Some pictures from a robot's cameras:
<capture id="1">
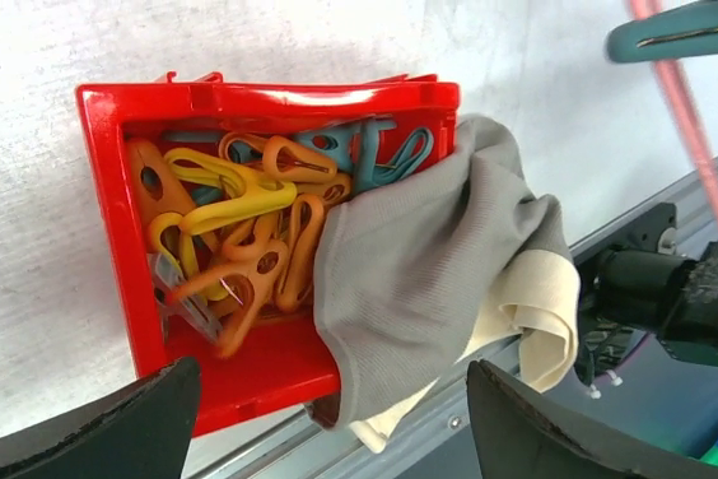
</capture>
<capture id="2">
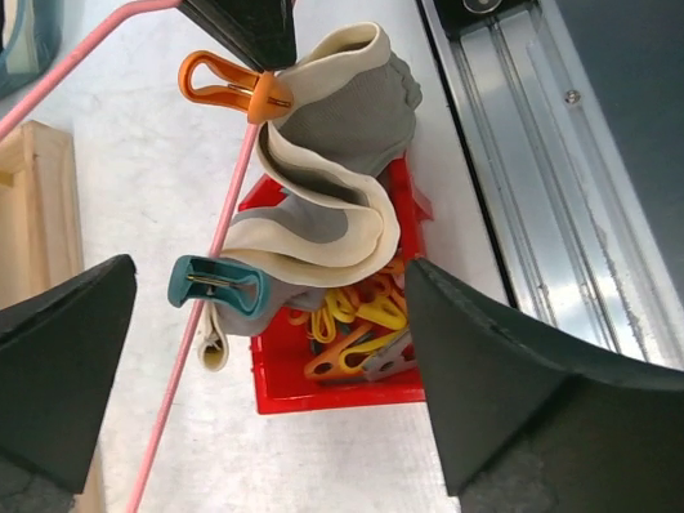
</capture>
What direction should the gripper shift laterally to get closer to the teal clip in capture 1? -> right
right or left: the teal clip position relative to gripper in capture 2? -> left
